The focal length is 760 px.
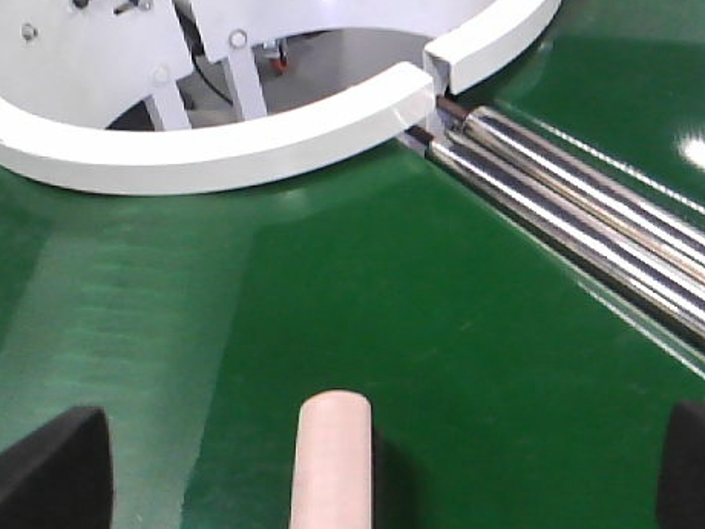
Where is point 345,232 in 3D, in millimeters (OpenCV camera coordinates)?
(-5, -23, 554)

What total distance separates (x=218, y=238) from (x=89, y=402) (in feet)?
0.491

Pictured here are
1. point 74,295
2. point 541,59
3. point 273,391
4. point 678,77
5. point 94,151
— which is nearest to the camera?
point 273,391

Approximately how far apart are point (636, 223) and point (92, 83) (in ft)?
2.216

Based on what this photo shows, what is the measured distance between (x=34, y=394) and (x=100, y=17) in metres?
0.601

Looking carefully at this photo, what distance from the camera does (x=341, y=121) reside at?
58.4cm

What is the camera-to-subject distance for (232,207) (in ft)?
1.922

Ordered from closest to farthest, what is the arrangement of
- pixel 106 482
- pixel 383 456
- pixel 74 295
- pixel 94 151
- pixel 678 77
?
pixel 106 482 < pixel 383 456 < pixel 74 295 < pixel 94 151 < pixel 678 77

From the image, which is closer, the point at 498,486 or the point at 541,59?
the point at 498,486

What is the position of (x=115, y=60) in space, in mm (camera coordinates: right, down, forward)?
(-293, -254, 967)

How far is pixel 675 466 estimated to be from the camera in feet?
0.386

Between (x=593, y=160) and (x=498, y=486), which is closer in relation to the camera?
(x=498, y=486)

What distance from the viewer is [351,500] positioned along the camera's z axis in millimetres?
353

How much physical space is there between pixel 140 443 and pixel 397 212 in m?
0.239

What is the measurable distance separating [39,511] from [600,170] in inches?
20.97

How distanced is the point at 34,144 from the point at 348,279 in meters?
0.280

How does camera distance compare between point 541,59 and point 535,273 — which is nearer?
point 535,273

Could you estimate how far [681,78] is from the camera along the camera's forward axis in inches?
24.97

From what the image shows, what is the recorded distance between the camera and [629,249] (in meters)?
0.510

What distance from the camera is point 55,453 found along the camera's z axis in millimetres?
102

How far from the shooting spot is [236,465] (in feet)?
1.433

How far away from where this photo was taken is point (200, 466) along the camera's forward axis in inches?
17.29

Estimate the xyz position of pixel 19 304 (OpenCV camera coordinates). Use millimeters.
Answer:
(-233, 28, 547)
